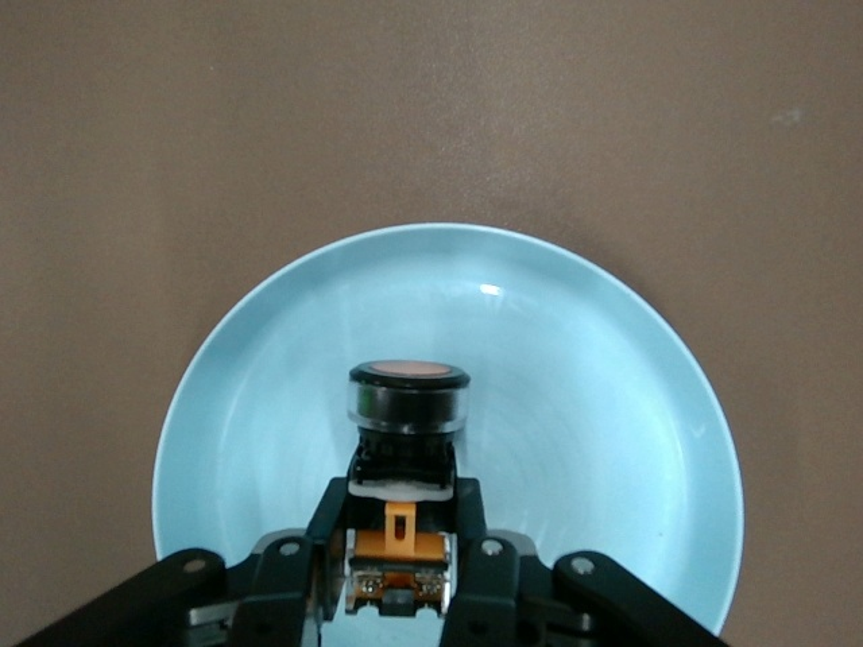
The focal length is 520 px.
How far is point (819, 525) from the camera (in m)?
0.18
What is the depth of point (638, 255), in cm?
17.4
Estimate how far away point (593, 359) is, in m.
0.17
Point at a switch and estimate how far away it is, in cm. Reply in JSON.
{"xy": [409, 418], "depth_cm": 13.8}
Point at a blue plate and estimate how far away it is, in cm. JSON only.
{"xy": [593, 391], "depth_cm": 17.3}
